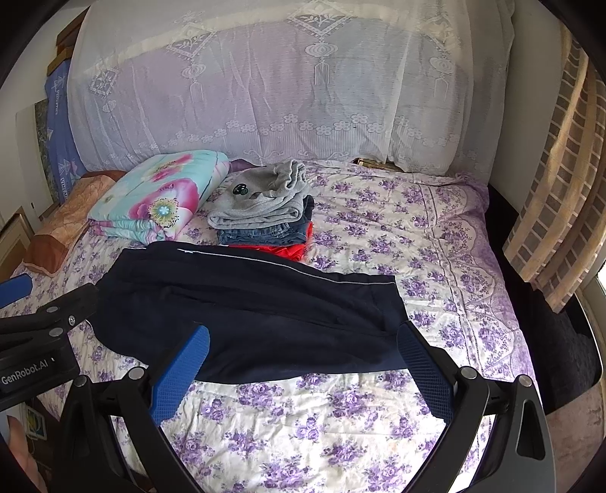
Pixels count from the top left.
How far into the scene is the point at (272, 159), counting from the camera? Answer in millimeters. 787 millimeters.
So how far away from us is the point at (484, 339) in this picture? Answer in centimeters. 40.2 centimeters.
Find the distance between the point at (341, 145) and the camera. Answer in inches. 26.9 inches.
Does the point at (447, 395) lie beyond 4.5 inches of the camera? No.
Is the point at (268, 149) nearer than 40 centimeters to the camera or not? No.
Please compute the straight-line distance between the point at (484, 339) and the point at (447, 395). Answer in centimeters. 52.6 centimeters.
